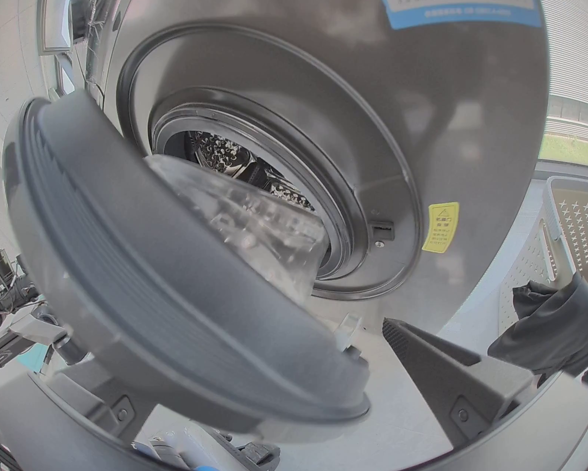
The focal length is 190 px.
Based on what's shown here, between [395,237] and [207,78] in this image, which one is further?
[395,237]

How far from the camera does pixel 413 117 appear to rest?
0.072m

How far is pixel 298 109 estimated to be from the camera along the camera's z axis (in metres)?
0.101

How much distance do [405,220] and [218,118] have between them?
0.538 feet

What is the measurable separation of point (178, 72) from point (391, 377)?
0.670 m

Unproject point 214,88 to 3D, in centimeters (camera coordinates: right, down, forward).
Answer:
(-5.7, -10.5, 11.0)

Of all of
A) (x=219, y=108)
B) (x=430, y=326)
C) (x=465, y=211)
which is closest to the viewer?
(x=465, y=211)

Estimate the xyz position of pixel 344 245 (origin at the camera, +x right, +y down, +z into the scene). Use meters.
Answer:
(0.052, 0.011, 0.200)

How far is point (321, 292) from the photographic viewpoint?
361mm

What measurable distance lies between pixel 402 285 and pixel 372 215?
112 mm

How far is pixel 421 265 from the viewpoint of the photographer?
0.526 ft

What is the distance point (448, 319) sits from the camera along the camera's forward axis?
22.4cm

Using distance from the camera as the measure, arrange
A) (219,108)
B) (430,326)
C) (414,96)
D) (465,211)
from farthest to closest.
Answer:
(430,326) → (219,108) → (465,211) → (414,96)

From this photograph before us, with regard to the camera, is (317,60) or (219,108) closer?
(317,60)

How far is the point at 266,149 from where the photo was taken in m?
0.139

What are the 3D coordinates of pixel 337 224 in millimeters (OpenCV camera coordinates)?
(40, -10, 178)

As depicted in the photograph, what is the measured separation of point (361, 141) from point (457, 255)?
0.118 meters

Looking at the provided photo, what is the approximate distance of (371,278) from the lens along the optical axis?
0.231 meters

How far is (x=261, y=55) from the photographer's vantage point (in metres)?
0.077

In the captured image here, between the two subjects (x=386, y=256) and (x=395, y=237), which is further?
(x=386, y=256)

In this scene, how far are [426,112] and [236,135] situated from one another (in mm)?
131

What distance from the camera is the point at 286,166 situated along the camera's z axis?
5.72 inches

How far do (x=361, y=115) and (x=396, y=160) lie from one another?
3.2 cm
